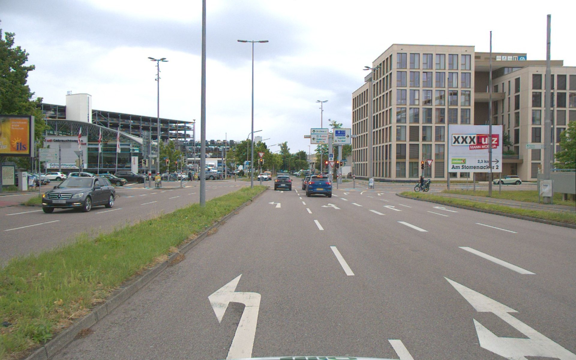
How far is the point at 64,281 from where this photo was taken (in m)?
5.82

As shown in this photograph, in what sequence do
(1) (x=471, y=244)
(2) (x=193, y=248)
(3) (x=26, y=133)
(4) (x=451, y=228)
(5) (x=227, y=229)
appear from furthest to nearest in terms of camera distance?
(3) (x=26, y=133) > (4) (x=451, y=228) > (5) (x=227, y=229) > (1) (x=471, y=244) > (2) (x=193, y=248)

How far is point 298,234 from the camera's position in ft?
40.8

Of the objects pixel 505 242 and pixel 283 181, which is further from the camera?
pixel 283 181

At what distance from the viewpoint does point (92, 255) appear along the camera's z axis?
7.37 m

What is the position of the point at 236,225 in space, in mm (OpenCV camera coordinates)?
(-1658, 1354, 14211)

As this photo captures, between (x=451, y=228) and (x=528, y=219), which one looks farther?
(x=528, y=219)

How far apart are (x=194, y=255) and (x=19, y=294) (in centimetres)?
388

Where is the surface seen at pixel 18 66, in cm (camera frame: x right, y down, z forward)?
(-2525, -970, 4463)

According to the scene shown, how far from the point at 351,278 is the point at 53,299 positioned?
13.3 ft

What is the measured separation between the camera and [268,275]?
24.3ft

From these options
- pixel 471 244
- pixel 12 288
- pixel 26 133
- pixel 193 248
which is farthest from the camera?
pixel 26 133

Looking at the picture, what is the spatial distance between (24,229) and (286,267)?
29.5 ft

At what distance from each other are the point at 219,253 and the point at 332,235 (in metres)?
3.98

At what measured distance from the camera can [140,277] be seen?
6.68m

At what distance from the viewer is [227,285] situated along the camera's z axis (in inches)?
263

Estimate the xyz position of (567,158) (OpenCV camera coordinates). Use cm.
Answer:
(2915, -186, 5147)

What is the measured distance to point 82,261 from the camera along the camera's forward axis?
6973 millimetres

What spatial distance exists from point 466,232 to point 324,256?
6056 mm

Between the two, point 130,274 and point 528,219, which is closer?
point 130,274

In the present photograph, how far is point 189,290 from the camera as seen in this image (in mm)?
6472

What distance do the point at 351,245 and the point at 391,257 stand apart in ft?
4.87

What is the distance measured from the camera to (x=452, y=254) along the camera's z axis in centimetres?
965
